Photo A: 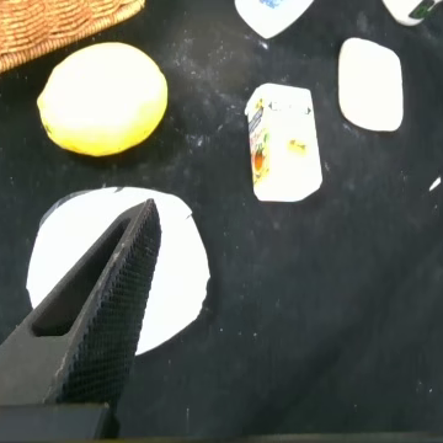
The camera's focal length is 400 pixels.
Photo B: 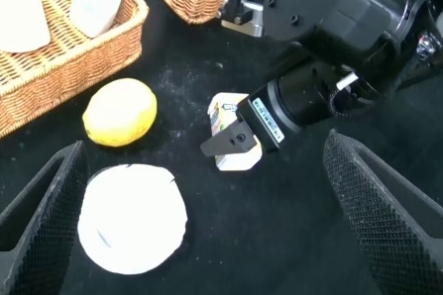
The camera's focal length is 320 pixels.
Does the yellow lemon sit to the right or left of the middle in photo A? left
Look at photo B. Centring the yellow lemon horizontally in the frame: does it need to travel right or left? right
